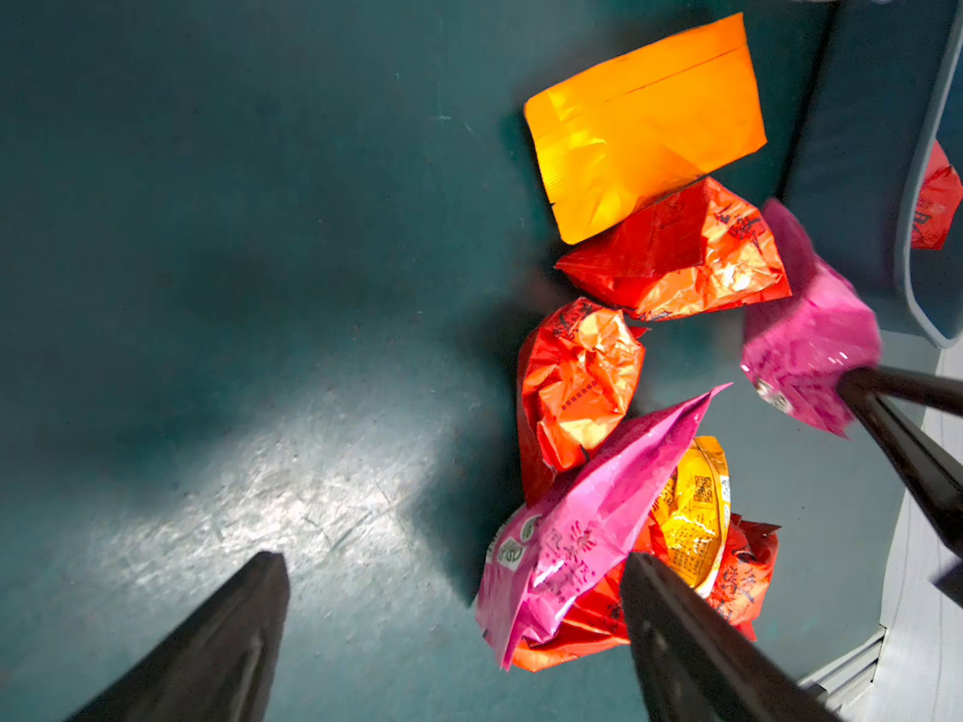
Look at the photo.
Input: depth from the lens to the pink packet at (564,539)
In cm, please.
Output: 14.5 cm
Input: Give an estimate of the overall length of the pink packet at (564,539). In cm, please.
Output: 12.0 cm
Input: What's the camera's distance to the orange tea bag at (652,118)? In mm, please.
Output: 163 mm
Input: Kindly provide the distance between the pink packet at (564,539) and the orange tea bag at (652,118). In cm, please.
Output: 15.8 cm
